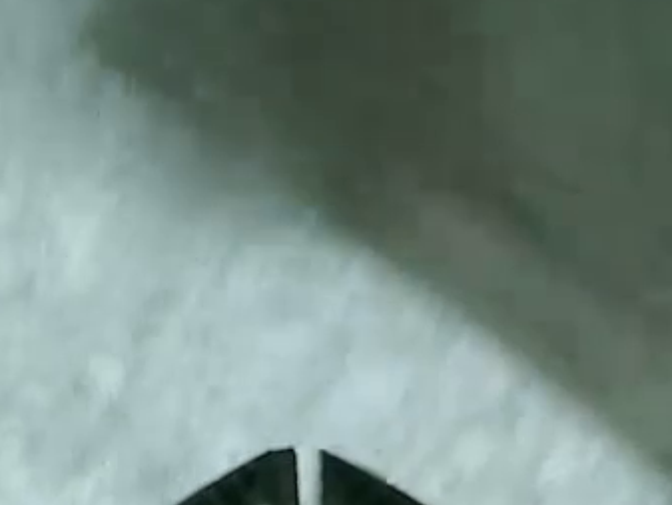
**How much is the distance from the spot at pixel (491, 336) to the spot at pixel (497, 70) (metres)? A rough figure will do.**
approximately 0.05m

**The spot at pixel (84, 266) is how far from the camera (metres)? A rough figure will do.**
approximately 0.15m

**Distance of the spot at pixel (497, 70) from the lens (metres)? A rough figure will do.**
approximately 0.14m

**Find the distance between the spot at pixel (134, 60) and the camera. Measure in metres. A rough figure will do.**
approximately 0.14m

